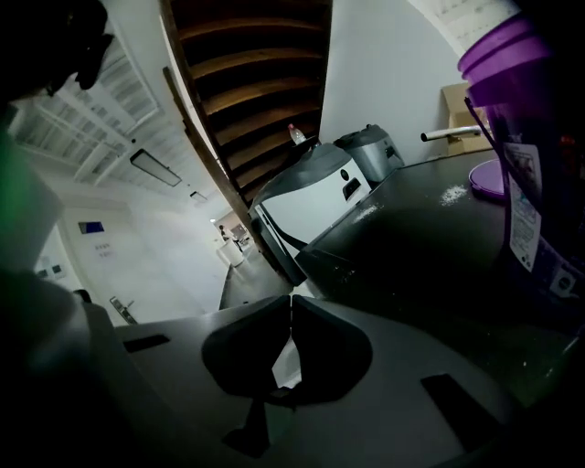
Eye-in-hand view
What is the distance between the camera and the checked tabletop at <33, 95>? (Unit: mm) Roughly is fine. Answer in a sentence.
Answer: I can't see the checked tabletop here.
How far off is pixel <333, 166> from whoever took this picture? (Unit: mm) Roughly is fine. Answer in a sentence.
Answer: Along the camera's viewing axis, pixel <333, 166> is 518 millimetres out.
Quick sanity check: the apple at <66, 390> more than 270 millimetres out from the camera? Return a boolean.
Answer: I don't see an apple.
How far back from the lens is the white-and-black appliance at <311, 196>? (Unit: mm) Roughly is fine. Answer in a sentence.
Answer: The picture puts the white-and-black appliance at <311, 196> at a depth of 488 millimetres.
